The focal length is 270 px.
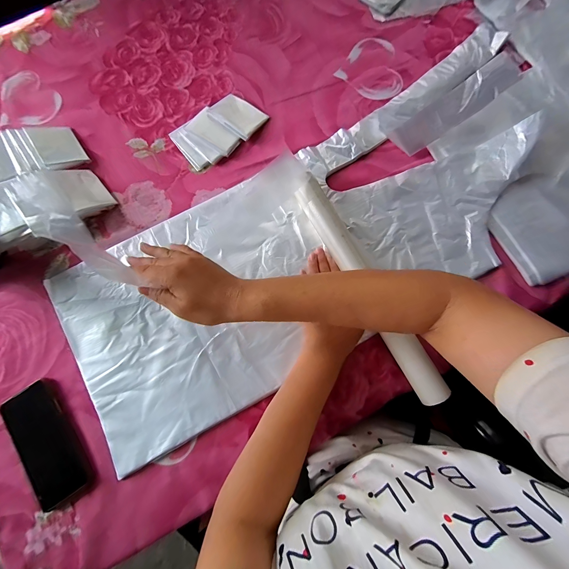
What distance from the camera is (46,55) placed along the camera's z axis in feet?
1.580

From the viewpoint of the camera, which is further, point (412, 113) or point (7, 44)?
point (7, 44)

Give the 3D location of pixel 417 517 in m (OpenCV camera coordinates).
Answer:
(0.100, 0.176, 0.204)

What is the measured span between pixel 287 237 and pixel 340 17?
1.444ft

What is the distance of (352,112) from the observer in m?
0.453

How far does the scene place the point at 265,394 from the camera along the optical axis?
0.372 meters

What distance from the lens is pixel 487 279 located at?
0.407m

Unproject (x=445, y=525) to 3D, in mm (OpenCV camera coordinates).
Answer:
(113, 169, 190)

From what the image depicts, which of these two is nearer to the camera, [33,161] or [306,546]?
[306,546]

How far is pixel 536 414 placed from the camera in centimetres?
18.3

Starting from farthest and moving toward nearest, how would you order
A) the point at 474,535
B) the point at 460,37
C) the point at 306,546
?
the point at 460,37, the point at 306,546, the point at 474,535

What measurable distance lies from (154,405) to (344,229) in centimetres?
37.0

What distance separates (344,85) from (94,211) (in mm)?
470

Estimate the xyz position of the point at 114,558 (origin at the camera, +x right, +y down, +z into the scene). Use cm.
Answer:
(-22.6, 36.4, 35.2)

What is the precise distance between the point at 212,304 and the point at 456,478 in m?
0.254

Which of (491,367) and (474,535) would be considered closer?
(474,535)

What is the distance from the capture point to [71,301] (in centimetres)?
40.2

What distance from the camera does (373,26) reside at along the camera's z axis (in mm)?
481

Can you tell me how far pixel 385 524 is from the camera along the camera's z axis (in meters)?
0.215

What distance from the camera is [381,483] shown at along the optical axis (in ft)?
0.777

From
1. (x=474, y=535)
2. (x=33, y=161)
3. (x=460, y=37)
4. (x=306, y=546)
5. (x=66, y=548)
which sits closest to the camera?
(x=474, y=535)

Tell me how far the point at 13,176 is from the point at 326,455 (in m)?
0.628

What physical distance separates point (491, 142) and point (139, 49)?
2.052 ft
